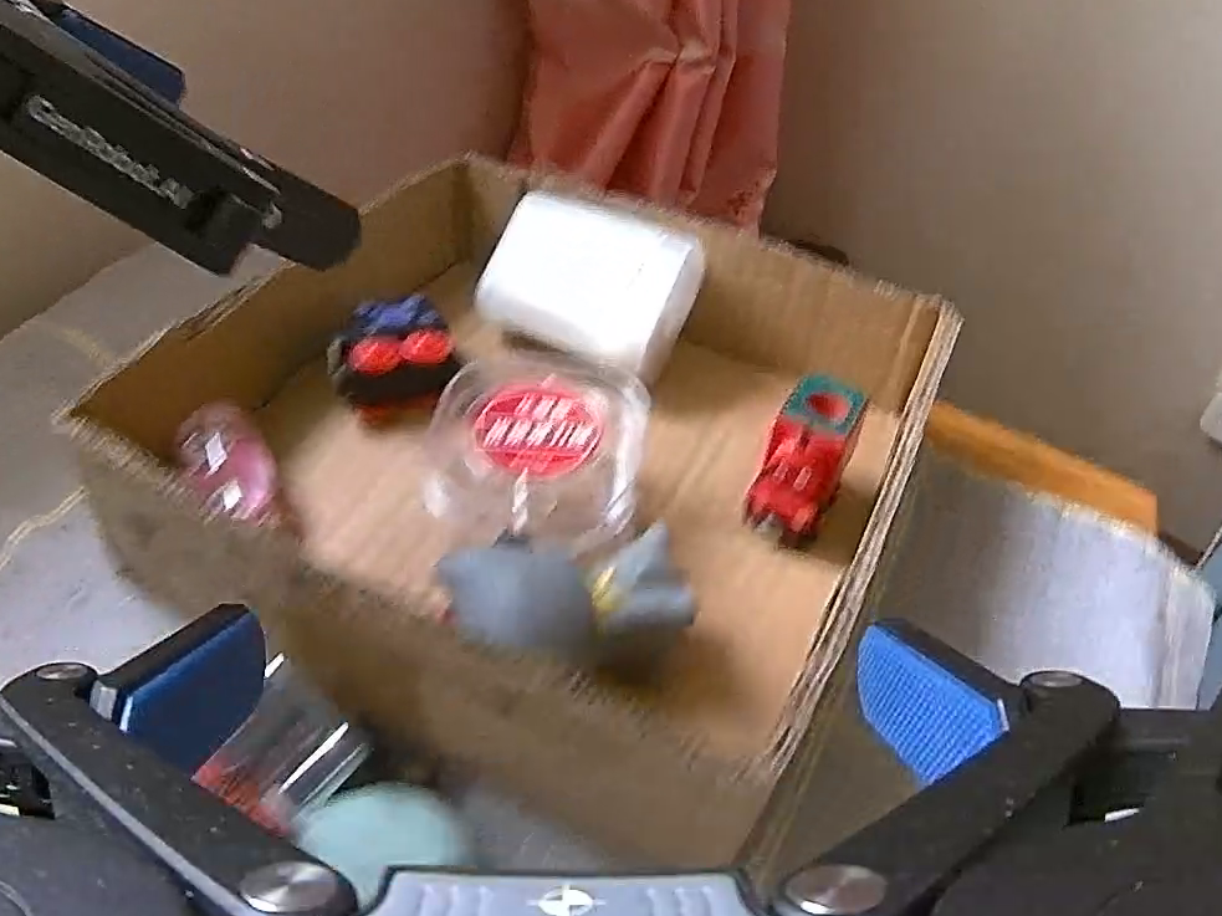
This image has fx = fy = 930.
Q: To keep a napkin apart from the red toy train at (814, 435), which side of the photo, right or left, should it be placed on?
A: left
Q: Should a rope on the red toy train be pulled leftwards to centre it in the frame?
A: yes
